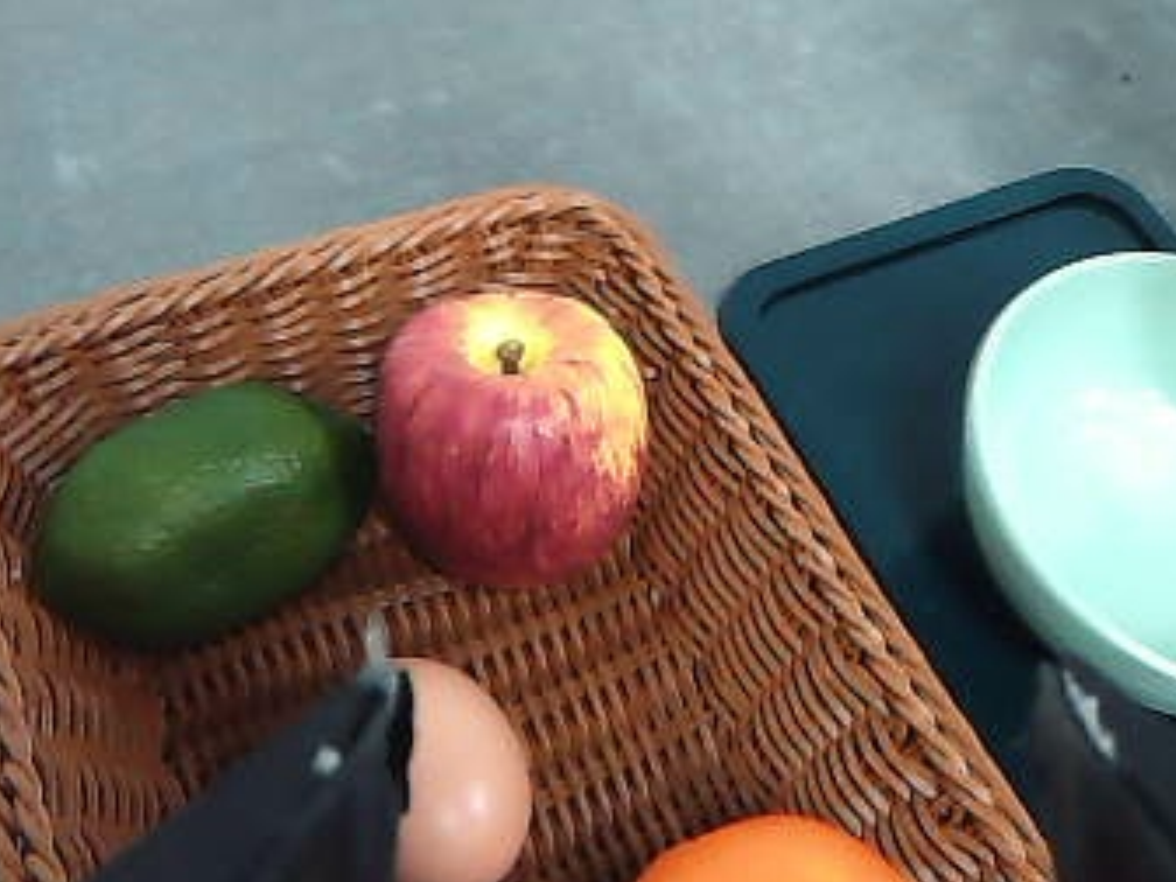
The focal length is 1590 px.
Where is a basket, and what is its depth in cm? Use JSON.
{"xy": [729, 673], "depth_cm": 41.4}
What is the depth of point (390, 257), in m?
0.44
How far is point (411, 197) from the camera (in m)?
0.54
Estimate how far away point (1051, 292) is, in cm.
45.9
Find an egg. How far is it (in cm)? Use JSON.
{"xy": [463, 824], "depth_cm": 35.4}
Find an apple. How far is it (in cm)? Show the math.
Position in the image: (509, 418)
Edges: (511, 292), (511, 586)
Apparent size = 586 - 292 = 294 px
Real size: about 7.6 cm
Distance = focal length * real size / apparent size = 1590 * 7.6 / 294 = 41.1 cm
